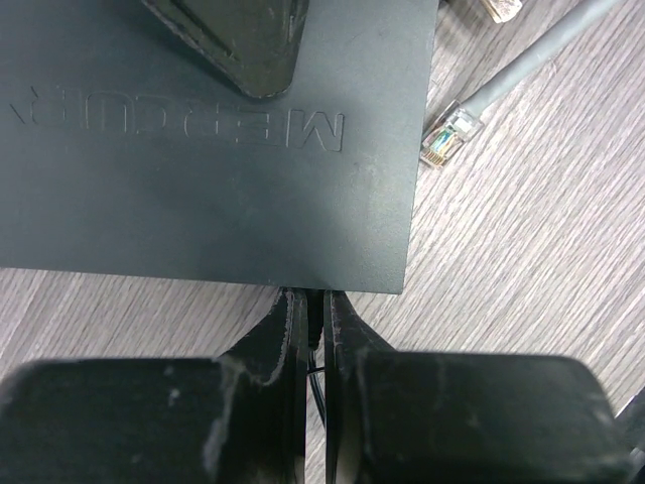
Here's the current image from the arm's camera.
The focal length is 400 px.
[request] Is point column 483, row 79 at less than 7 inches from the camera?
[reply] Yep.
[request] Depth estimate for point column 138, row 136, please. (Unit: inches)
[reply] Maybe 4.6 inches.
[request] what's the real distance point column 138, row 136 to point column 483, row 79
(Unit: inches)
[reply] It comes to 4.6 inches.
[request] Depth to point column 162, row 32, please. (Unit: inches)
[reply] It's roughly 4.4 inches from the lens.
